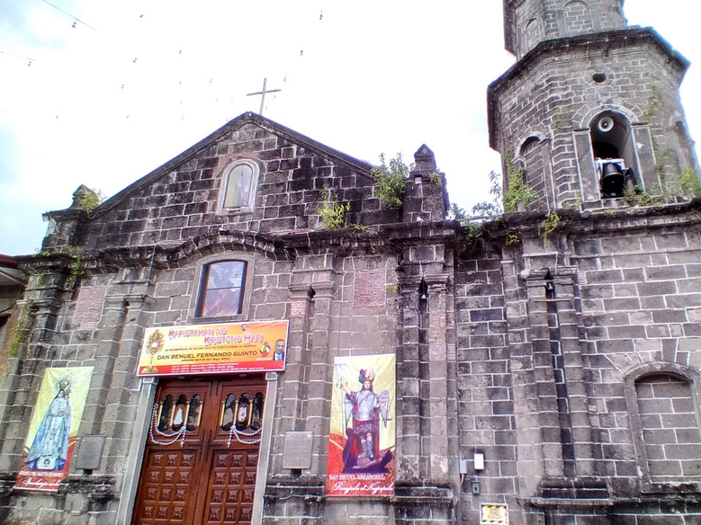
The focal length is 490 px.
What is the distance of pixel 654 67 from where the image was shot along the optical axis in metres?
10.1

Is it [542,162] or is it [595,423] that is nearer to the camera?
[595,423]

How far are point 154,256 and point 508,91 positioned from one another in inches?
345

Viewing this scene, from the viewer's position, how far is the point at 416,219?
9.25 metres

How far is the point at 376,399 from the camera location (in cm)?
818

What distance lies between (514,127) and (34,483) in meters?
12.2

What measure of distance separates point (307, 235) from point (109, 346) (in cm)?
460

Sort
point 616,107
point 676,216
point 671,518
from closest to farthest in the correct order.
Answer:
point 671,518 → point 676,216 → point 616,107

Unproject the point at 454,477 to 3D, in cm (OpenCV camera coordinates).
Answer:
(167, 342, 745)

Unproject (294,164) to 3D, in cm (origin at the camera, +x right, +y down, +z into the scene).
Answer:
(-116, -210, 1109)

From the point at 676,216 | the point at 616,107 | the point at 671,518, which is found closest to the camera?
the point at 671,518

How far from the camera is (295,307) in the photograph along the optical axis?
939cm

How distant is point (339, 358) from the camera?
8714 millimetres

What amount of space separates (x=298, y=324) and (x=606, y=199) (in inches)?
248

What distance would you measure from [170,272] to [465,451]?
23.2 ft

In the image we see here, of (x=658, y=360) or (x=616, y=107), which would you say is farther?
(x=616, y=107)

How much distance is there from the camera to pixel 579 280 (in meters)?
8.28

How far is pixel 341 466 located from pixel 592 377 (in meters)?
4.36

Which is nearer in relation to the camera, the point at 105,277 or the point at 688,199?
the point at 688,199

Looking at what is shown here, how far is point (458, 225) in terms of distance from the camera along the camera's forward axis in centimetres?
889

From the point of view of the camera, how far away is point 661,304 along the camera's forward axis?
7.73 metres

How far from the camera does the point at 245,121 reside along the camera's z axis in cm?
1209

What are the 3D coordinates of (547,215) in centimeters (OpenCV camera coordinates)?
(347, -82, 838)
